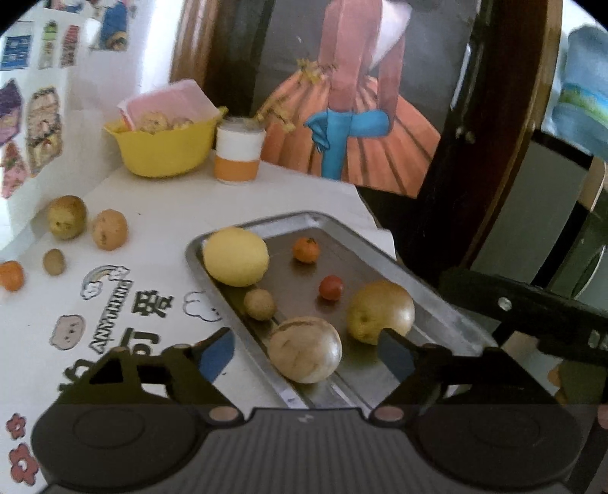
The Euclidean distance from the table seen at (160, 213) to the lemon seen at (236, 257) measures 0.182 m.
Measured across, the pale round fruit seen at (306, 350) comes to 0.051 m.
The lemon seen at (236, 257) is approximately 0.061 m in width.
